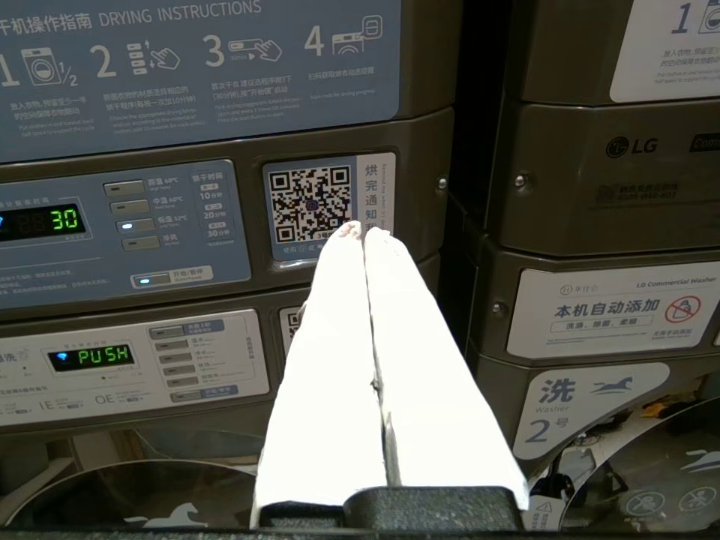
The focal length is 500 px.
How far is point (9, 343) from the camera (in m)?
0.424
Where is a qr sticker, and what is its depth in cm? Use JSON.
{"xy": [312, 207], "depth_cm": 38.5}
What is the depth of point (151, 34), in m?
0.302
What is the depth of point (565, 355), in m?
0.498
